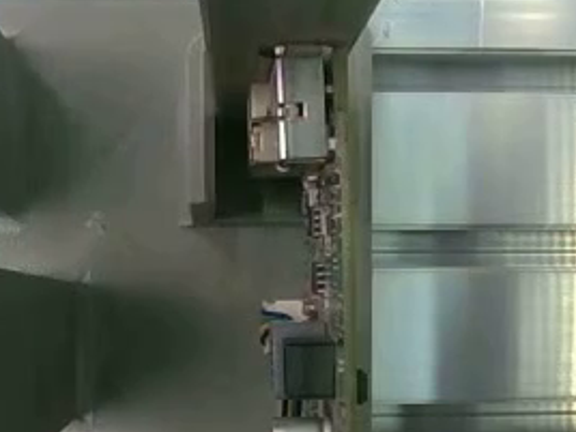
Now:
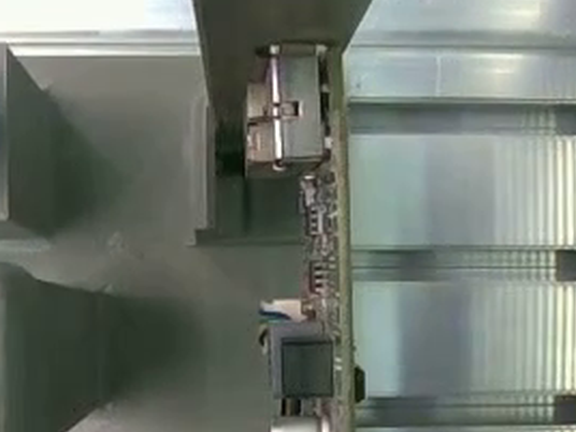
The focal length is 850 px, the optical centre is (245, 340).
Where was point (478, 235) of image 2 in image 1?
[524, 213]
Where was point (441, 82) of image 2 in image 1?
[484, 31]
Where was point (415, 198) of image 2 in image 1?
[453, 169]
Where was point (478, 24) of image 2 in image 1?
out of view
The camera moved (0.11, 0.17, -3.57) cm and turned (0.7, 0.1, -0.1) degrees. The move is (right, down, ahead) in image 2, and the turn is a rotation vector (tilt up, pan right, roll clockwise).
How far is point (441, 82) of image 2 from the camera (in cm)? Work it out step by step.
In image 1: (484, 31)
Lens distortion: small
Without the rotation = (484, 31) rotated by (-0.7, -0.1, 0.1) degrees = (482, 43)
Disparity in x = 482 - 441 = 41 px
Pixels from centre = 482 - 245 = 237 px
Depth = (focal length * move right - pixels from centre * move ahead) / disparity = (850 * 0.11 - 237 * (-3.57)) / 41 = (93.5 - (-846.09)) / 41 = 939.59 / 41 = 22.9 cm
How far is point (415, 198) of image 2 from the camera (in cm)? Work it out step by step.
In image 1: (453, 169)
Lens distortion: small
Without the rotation = (453, 169) rotated by (-0.7, -0.1, 0.1) degrees = (451, 180)
Disparity in x = 451 - 415 = 36 px
Pixels from centre = 451 - 245 = 206 px
Depth = (focal length * move right - pixels from centre * move ahead) / disparity = (850 * 0.11 - 206 * (-3.57)) / 36 = (93.5 - (-735.42)) / 36 = 828.92 / 36 = 23.0 cm
